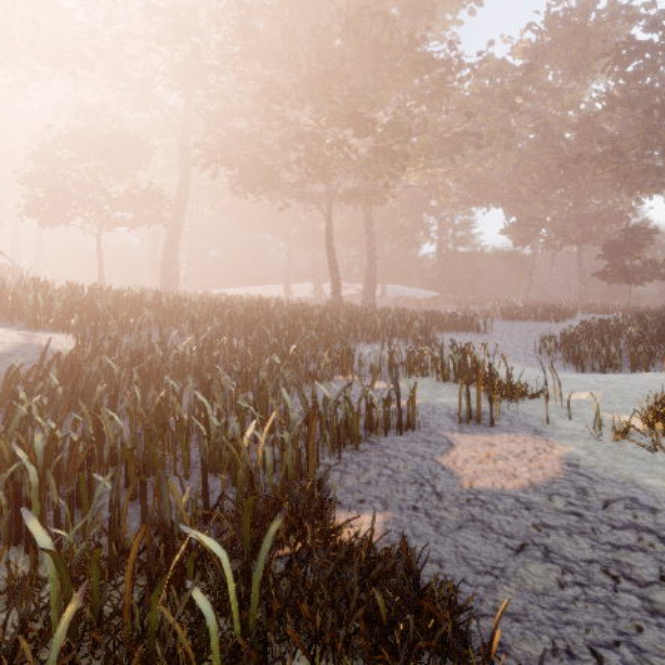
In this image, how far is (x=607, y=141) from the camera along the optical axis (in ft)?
111

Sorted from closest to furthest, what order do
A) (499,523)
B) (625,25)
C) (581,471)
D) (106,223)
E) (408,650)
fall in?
(408,650)
(499,523)
(581,471)
(106,223)
(625,25)

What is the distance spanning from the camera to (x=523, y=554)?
15.3ft

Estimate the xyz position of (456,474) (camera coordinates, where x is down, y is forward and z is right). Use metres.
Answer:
(1.96, 6.73, 1.76)

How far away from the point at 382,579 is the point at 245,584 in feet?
3.79

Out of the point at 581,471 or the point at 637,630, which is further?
the point at 581,471

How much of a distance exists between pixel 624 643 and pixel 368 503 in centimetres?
301

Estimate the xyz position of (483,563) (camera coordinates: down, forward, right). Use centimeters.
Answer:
(214, 456, 143)

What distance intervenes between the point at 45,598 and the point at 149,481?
266cm

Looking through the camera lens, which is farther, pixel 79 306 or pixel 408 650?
pixel 79 306

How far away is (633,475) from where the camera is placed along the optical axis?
248 inches

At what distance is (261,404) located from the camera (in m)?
9.32

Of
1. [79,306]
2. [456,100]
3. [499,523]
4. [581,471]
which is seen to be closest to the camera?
[499,523]

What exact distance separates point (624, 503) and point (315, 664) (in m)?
4.11

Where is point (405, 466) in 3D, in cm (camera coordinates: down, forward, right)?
(195, 714, 111)

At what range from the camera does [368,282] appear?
4496 centimetres

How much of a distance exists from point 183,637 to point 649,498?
5383 mm

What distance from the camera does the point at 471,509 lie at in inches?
222

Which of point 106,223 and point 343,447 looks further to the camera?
point 106,223

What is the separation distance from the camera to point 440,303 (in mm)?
60926

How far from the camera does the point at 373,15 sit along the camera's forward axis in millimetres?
28285

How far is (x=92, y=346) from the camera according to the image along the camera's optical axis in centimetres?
1391

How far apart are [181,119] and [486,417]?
38.7 metres
